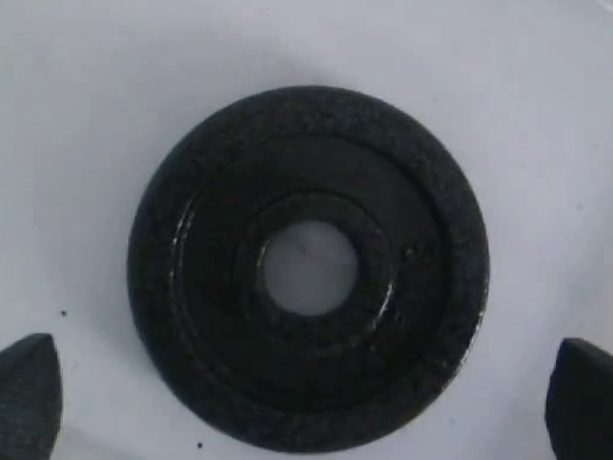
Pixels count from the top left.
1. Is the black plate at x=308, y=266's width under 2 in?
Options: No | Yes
No
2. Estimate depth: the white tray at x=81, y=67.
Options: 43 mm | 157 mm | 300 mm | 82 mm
157 mm
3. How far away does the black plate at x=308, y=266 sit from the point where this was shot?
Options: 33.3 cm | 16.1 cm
16.1 cm
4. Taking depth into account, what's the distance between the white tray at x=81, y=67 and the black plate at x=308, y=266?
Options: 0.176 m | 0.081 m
0.081 m
